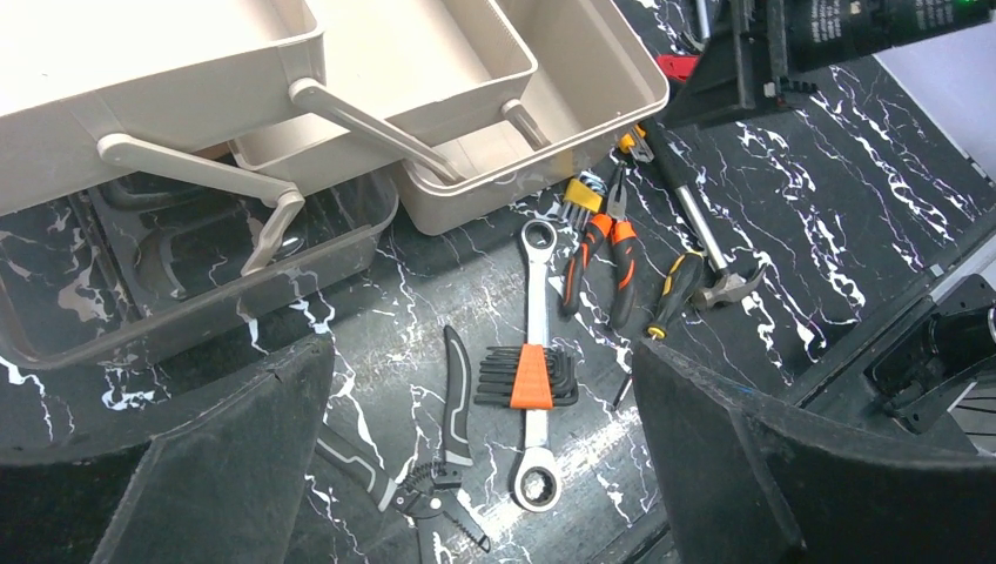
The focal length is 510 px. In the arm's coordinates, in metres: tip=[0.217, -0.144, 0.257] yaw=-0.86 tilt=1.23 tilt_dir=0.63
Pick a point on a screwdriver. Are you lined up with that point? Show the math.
Screwdriver: at (682, 281)
Going straight down, the gripper lands at: (413, 420)
Offset right in the image ≈ 0.226 m
Offset up in the image ≈ 0.121 m
Image right, in the arm's axes = (cos(yaw), sin(yaw)) = (cos(-0.86), sin(-0.86)) = (0.652, -0.758)
Image up, in the arm's axes = (-sin(yaw), cos(yaw)) = (0.758, 0.652)
Move = offset right * image right + offset up * image up = 0.226 * (0.652, -0.758) + 0.121 * (0.758, 0.652) = (0.239, -0.092) m
Target = tip + move = (0.217, -0.144) + (0.239, -0.092) = (0.456, -0.236) m
Distance to move = sqrt(0.239^2 + (-0.092)^2) = 0.256 m
Lined up (within 0.02 m)? 0.256 >= 0.02, so no
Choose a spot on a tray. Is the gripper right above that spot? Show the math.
Tray: at (596, 88)
Going straight down, the gripper lands at: (413, 420)
Offset right in the image ≈ 0.137 m
Offset up in the image ≈ 0.277 m
Image right, in the arm's axes = (cos(yaw), sin(yaw)) = (cos(-0.86), sin(-0.86)) = (0.652, -0.758)
Image up, in the arm's axes = (-sin(yaw), cos(yaw)) = (0.758, 0.652)
Move = offset right * image right + offset up * image up = 0.137 * (0.652, -0.758) + 0.277 * (0.758, 0.652) = (0.299, 0.077) m
Target = tip + move = (0.217, -0.144) + (0.299, 0.077) = (0.516, -0.067) m
Distance to move = sqrt(0.299^2 + 0.077^2) = 0.309 m
Lined up (within 0.02 m)? 0.309 >= 0.02, so no
